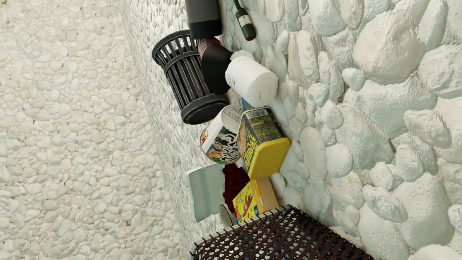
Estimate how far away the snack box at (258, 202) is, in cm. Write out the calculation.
Edge pixels: (233, 206), (273, 190)
Real size ≈ 10.6 cm
Size in the image = sqrt((273 - 233)^2 + (206 - 190)^2) = 43 px
Focal length ≈ 330 px
Depth = focal length * real size / size in the image = 330 * 10.6 / 43 = 81.3 cm
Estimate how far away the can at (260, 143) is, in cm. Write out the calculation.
Edge pixels: (263, 107), (263, 177)
Real size ≈ 15.4 cm
Size in the image = 177 - 107 = 70 px
Depth = focal length * real size / size in the image = 330 * 15.4 / 70 = 72.6 cm
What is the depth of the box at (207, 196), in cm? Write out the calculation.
Edge pixels: (199, 166), (208, 216)
Real size ≈ 17.8 cm
Size in the image = sqrt((208 - 199)^2 + (216 - 166)^2) = 51 px
Depth = focal length * real size / size in the image = 330 * 17.8 / 51 = 115.2 cm
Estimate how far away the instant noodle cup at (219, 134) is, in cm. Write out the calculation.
Edge pixels: (227, 105), (227, 164)
Real size ≈ 15.0 cm
Size in the image = 164 - 105 = 59 px
Depth = focal length * real size / size in the image = 330 * 15.0 / 59 = 83.9 cm
